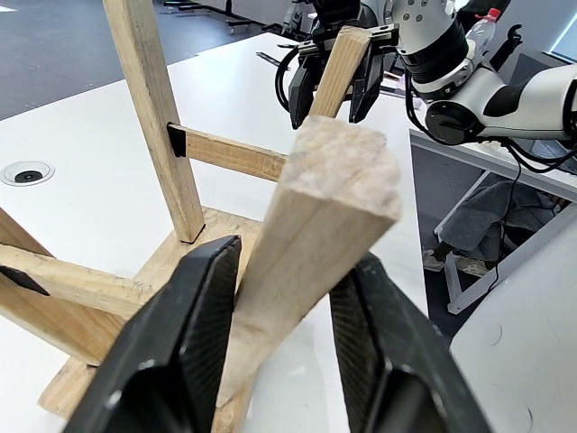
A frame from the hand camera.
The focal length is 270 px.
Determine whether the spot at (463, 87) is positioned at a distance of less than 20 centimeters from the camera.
Nope
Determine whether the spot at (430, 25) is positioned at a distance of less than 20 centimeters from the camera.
Nope
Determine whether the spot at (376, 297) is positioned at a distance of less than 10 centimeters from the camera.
Yep
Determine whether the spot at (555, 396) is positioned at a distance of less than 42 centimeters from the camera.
Yep
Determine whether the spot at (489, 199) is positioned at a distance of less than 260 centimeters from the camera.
Yep
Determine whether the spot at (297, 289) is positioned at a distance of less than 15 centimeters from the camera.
Yep
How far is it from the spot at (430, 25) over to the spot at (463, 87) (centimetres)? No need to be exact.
Roughly 8 centimeters
